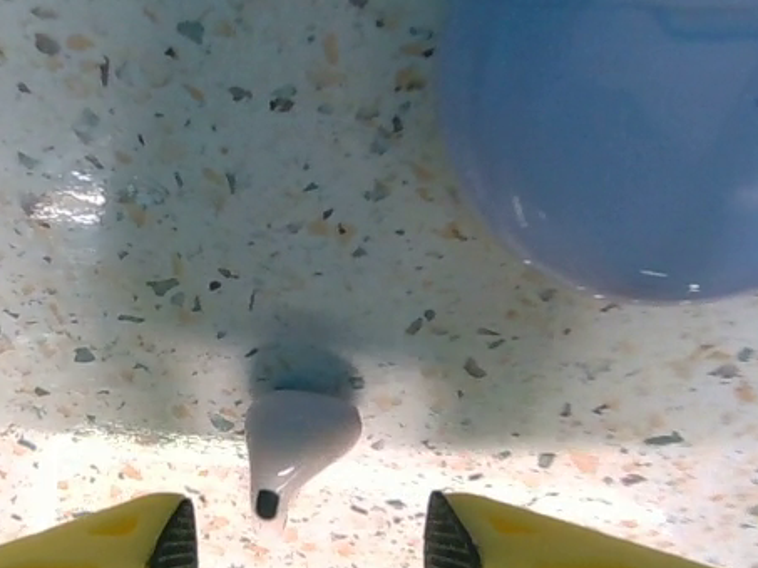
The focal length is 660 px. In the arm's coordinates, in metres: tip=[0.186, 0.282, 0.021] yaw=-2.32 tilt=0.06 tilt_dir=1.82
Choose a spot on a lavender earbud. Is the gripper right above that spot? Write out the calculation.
Lavender earbud: pixel (298, 439)
Spot straight below the gripper: (310, 507)
Gap right in the picture ~ -0.002 m
Gap up in the picture ~ 0.011 m
Picture right, in the arm's axes = (cos(yaw), sin(yaw)) = (cos(-2.32), sin(-2.32)) = (-0.681, -0.732)
Picture up, in the arm's axes = (-sin(yaw), cos(yaw)) = (0.732, -0.681)
Move = gap right * picture right + gap up * picture up = -0.002 * (-0.681, -0.732) + 0.011 * (0.732, -0.681) = (0.009, -0.006) m
Goal = tip + move = (0.186, 0.282) + (0.009, -0.006) = (0.195, 0.276) m
Distance to move = sqrt(0.009**2 + (-0.006)**2) = 0.011 m
Lined up (within 0.02 m)? 0.011 < 0.02, so yes
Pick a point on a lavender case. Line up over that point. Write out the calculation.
Lavender case: pixel (650, 74)
Spot straight below the gripper: (310, 507)
Gap right in the picture ~ 0.029 m
Gap up in the picture ~ 0.064 m
Picture right, in the arm's axes = (cos(yaw), sin(yaw)) = (cos(-2.32), sin(-2.32)) = (-0.681, -0.732)
Picture up, in the arm's axes = (-sin(yaw), cos(yaw)) = (0.732, -0.681)
Move = gap right * picture right + gap up * picture up = 0.029 * (-0.681, -0.732) + 0.064 * (0.732, -0.681) = (0.027, -0.065) m
Goal = tip + move = (0.186, 0.282) + (0.027, -0.065) = (0.213, 0.217) m
Distance to move = sqrt(0.027**2 + (-0.065)**2) = 0.070 m
Lined up to begin with (within 0.02 m)? 0.070 >= 0.02, so no
